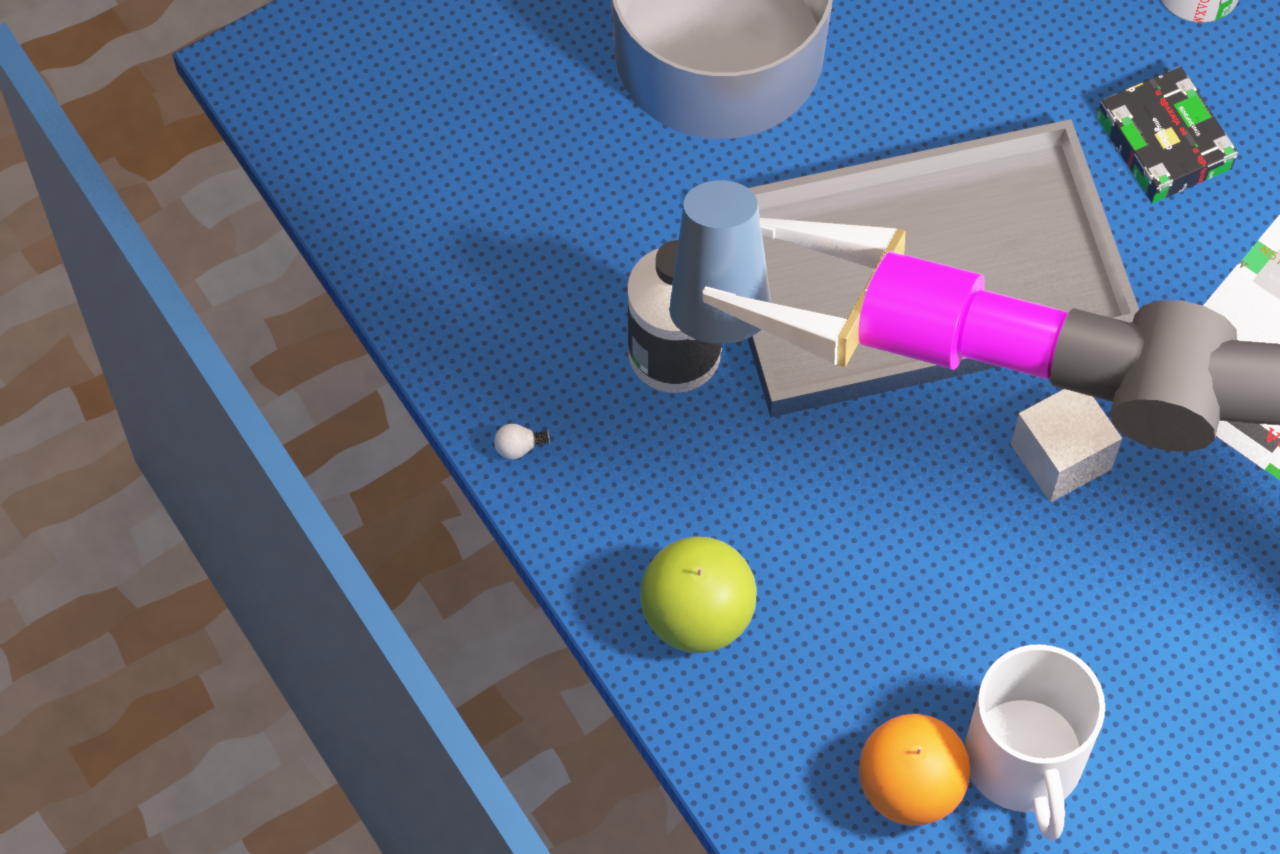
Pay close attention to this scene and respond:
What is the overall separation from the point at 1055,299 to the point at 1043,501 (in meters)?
0.17

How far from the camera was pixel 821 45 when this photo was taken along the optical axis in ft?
7.54

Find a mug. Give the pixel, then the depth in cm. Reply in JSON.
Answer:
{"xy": [1034, 723], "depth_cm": 212.3}

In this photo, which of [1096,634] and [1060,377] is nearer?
[1060,377]

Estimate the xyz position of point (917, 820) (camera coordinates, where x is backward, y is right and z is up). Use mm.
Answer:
(-2055, 189, -268)

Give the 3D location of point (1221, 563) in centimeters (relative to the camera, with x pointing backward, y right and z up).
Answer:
(-217.9, 42.1, -9.9)

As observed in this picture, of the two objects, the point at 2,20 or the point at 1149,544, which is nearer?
the point at 1149,544

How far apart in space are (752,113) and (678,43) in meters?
0.10

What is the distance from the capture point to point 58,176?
7.389ft

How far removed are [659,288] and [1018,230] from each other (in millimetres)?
320

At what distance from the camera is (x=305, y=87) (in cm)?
235.1

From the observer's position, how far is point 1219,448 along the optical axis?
221.9 centimetres

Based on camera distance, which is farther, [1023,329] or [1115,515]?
[1115,515]

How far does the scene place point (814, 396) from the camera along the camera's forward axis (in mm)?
2215

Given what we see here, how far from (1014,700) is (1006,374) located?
26.0 centimetres

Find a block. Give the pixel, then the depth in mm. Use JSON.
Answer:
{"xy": [1065, 442], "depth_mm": 2162}

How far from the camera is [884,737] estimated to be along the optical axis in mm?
2057

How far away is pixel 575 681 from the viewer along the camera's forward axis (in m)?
2.81

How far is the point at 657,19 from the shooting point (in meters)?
2.37
